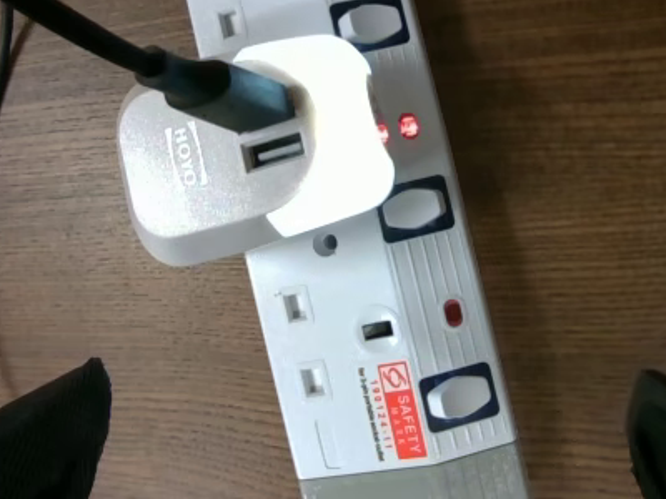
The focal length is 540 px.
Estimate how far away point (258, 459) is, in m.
0.19
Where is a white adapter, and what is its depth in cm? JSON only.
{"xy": [250, 150], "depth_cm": 12.5}
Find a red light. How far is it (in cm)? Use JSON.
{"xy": [410, 125], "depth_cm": 15.3}
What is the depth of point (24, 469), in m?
0.07
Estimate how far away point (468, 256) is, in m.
0.15
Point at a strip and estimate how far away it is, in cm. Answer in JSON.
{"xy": [340, 315], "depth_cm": 15.4}
